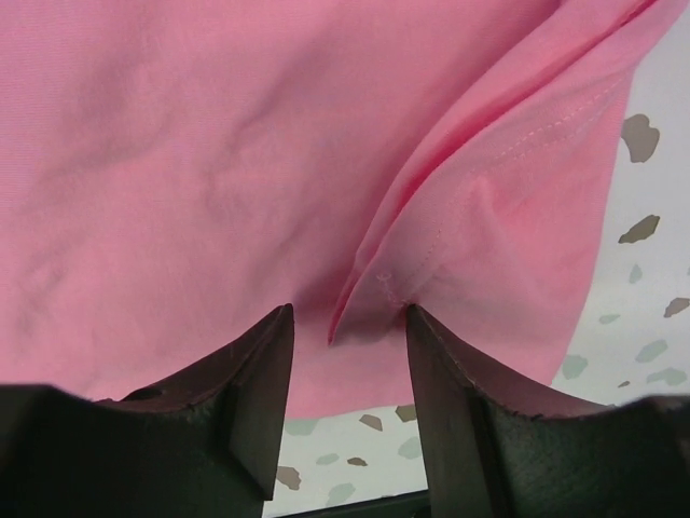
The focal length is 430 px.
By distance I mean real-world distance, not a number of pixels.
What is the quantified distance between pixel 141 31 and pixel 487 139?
10.2 cm

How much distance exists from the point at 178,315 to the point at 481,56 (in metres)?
0.136

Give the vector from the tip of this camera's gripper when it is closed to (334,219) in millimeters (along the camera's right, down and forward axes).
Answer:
(-5, -34, -4)

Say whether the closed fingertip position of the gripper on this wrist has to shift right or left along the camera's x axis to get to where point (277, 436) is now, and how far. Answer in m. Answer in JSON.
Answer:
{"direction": "left", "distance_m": 0.019}

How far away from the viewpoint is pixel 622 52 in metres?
0.116

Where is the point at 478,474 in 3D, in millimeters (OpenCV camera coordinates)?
(19, 32, 65)

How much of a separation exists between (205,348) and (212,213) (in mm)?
58

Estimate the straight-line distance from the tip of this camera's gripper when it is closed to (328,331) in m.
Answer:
0.021

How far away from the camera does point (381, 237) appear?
0.143 metres

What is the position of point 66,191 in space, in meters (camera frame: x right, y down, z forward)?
(-0.093, -0.024, 0.135)

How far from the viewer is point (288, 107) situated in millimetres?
127

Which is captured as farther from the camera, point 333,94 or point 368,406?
point 368,406

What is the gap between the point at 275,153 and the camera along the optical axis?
0.134 m

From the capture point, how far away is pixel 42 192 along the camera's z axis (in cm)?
13.5

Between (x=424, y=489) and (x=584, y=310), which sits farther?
(x=424, y=489)

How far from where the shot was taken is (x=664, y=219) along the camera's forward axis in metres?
0.153

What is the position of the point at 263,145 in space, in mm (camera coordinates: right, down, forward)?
(-28, -38, 132)

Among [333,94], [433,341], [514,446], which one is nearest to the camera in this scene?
[514,446]

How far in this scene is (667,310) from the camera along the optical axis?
0.570 feet

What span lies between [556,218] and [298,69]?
0.098m

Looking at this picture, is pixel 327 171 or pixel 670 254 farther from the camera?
pixel 670 254

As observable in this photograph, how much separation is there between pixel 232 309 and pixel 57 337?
69 millimetres

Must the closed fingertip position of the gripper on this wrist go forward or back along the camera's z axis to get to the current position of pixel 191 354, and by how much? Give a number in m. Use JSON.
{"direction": "forward", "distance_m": 0.020}

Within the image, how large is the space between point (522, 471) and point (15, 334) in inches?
7.24

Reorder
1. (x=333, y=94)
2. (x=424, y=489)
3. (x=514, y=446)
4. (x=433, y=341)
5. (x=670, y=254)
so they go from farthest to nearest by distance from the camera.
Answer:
1. (x=424, y=489)
2. (x=670, y=254)
3. (x=333, y=94)
4. (x=433, y=341)
5. (x=514, y=446)

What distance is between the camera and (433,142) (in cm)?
12.5

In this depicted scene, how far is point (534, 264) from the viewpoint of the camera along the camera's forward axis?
15.1cm
